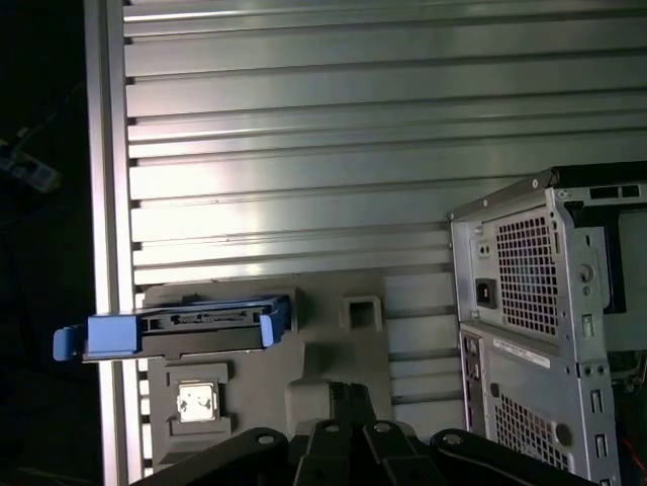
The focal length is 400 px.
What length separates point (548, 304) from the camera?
0.243 metres

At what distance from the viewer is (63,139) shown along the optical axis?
3.901ft

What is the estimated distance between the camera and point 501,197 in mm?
268

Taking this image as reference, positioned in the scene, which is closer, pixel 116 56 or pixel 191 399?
pixel 191 399

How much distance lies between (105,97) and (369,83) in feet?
0.829

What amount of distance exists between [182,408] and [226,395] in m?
0.039

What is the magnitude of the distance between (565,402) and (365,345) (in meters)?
0.179

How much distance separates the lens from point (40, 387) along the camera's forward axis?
115.8 centimetres

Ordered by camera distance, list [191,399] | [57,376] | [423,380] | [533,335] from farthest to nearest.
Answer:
[57,376], [423,380], [191,399], [533,335]

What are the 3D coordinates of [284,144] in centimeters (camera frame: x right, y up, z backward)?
(-3.7, 9.8, -37.9)

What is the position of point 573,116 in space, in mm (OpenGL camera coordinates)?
(245, 128, -387)

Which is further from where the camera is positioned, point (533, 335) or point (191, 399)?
point (191, 399)

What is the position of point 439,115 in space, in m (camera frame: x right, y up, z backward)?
(0.111, 0.127, -0.384)

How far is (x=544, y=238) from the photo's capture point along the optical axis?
248 millimetres

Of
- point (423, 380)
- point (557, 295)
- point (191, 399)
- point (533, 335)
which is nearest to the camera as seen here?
point (557, 295)

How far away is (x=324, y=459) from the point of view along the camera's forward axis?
0.093m

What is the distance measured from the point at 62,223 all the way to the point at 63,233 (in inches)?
1.20

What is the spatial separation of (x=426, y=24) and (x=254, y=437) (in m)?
0.408

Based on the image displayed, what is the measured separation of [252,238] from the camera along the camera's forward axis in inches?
14.72

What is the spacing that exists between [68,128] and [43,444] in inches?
36.97

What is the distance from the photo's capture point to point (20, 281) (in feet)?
3.811

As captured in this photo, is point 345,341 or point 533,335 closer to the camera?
point 533,335

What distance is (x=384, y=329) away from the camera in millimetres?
367
